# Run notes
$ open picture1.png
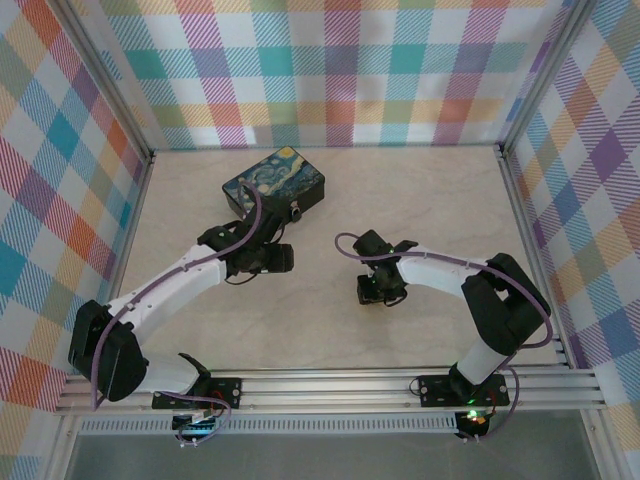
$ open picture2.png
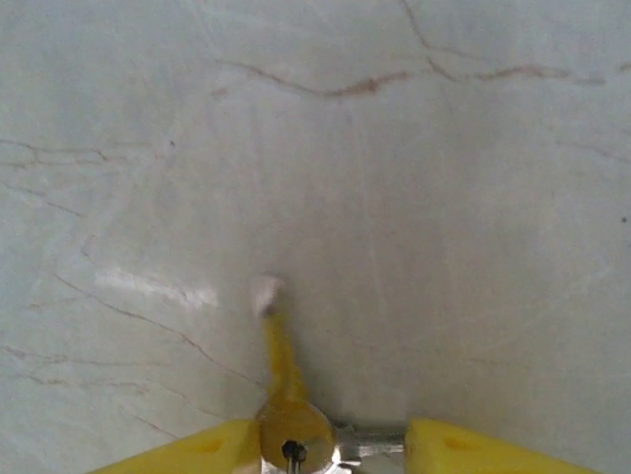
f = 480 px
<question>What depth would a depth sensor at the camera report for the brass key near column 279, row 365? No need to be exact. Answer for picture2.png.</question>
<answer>Approximately 9 cm</answer>
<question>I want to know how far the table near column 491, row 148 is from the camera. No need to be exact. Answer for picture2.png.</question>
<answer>Approximately 7 cm</answer>
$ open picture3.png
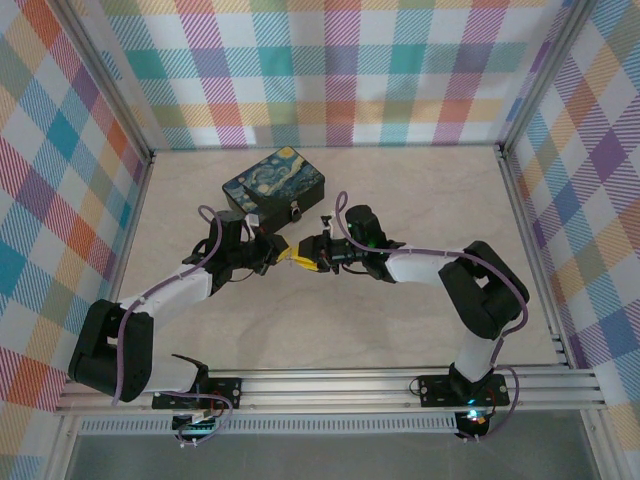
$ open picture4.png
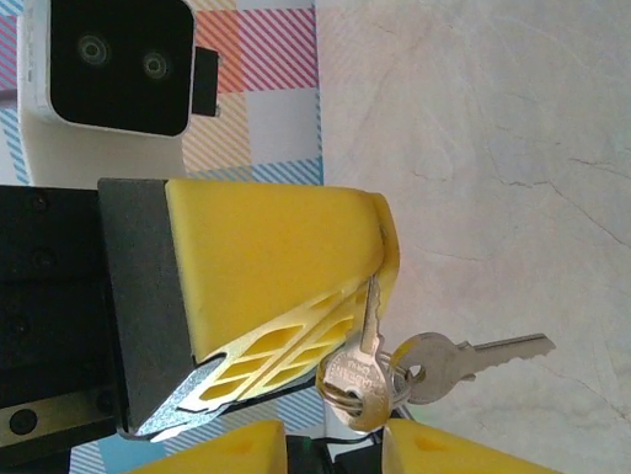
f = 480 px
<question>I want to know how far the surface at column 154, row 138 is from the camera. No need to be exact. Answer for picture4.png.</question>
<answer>Approximately 15 cm</answer>
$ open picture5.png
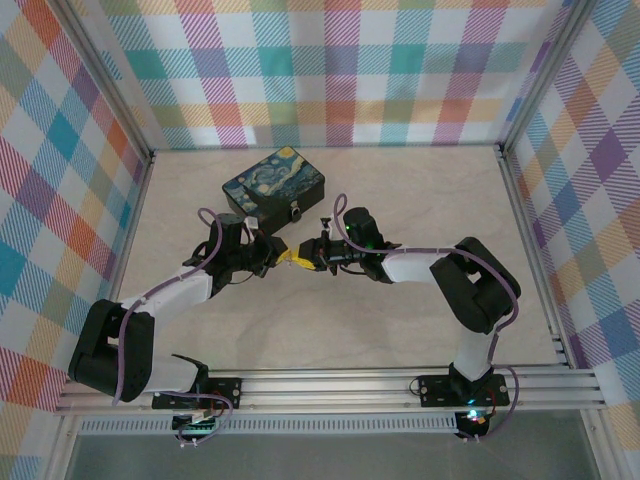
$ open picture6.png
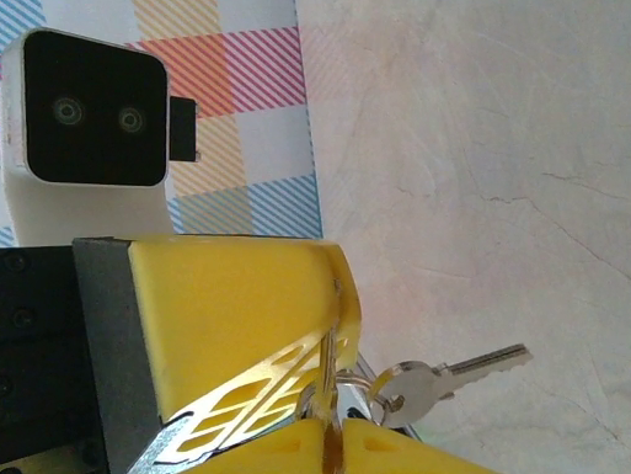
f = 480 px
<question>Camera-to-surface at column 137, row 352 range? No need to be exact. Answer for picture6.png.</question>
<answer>Approximately 9 cm</answer>
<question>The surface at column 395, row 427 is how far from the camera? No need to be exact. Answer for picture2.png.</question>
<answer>Approximately 9 cm</answer>
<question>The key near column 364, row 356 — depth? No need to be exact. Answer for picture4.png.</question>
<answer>Approximately 10 cm</answer>
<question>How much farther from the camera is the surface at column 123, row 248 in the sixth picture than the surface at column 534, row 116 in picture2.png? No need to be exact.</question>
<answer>2 cm</answer>
